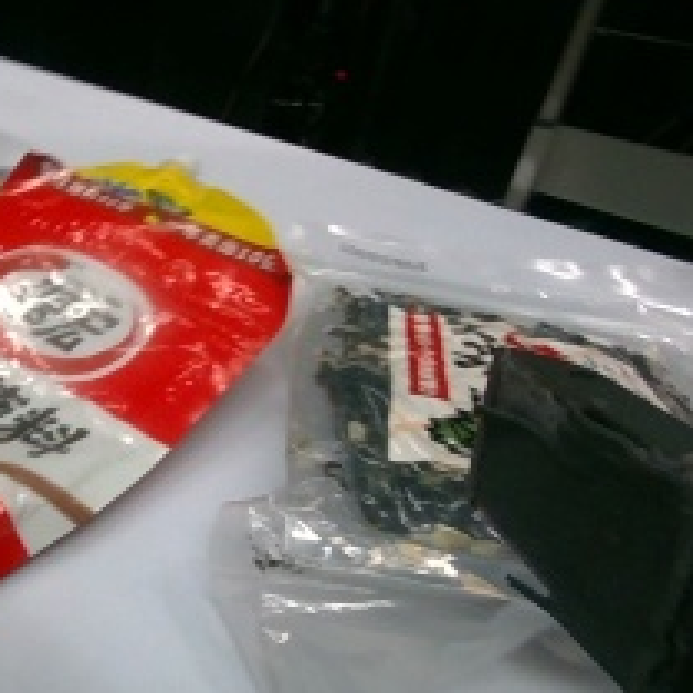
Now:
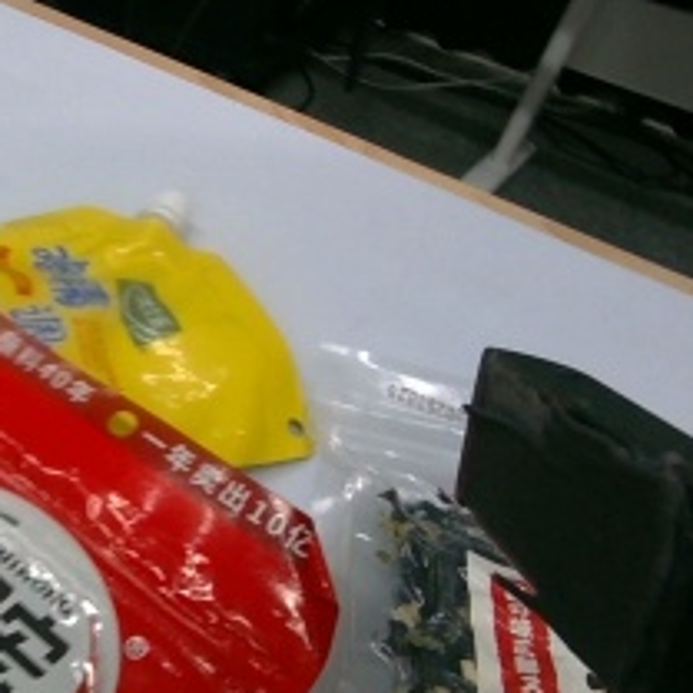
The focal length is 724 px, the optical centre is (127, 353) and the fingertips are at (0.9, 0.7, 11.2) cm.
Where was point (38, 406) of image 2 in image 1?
[98, 214]
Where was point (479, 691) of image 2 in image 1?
[390, 344]
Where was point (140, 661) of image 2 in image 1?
[167, 323]
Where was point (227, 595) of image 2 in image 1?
[224, 292]
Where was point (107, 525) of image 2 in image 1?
[144, 266]
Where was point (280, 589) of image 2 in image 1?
[259, 285]
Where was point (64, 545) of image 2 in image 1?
[115, 277]
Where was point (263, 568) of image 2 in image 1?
[247, 277]
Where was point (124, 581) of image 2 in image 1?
[155, 291]
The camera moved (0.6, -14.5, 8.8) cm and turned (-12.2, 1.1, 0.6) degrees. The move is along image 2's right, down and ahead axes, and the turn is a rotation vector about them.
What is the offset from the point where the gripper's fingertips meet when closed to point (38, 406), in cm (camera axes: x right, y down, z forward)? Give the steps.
Same point in image 1: (98, 214)
Lens distortion: small
Without the rotation = (98, 214) rotated by (12.2, -1.1, -0.6) degrees = (79, 45)
Parallax in y = 45 − 406 = -361 px
Pixels from centre = 45 − 353 = -308 px
Depth = (focal length × move down − pixels from centre × move ahead) ÷ parallax = (724 × (-14.5) − (-308) × 8.8) ÷ (-361) = (-10498 − (-2710.4)) ÷ (-361) = -7787.6 ÷ (-361) = 21.6 cm
Right of the camera = (x − centre x) × depth ÷ focal length = (38 − 127) × 21.6 ÷ 724 = -2.7 cm
Down from the camera = (y − centre y) × depth ÷ focal length = (406 − 353) × 21.6 ÷ 724 = 1.6 cm
Offset = (right, down, depth) − fingertips = (-2.7, 1.6, 21.6) − (0.9, 0.7, 11.2) = (-3.6, 0.9, 10.4) cm
Between the fingers? no
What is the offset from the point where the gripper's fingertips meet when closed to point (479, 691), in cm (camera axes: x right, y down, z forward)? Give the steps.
Same point in image 1: (390, 344)
Lens distortion: small
Without the rotation = (390, 344) rotated by (12.2, -1.1, -0.6) degrees = (380, 185)
Parallax in y = 185 − 691 = -506 px
Pixels from centre = 185 − 353 = -168 px
Depth = (focal length × move down − pixels from centre × move ahead) ÷ parallax = (724 × (-14.5) − (-168) × 8.8) ÷ (-506) = (-10498 − (-1478.4)) ÷ (-506) = -9019.6 ÷ (-506) = 17.8 cm
Right of the camera = (x − centre x) × depth ÷ focal length = (479 − 127) × 17.8 ÷ 724 = 8.7 cm
Down from the camera = (y − centre y) × depth ÷ focal length = (691 − 353) × 17.8 ÷ 724 = 8.3 cm
Offset = (right, down, depth) − fingertips = (8.7, 8.3, 17.8) − (0.9, 0.7, 11.2) = (7.8, 7.6, 6.6) cm
Between the fingers? no
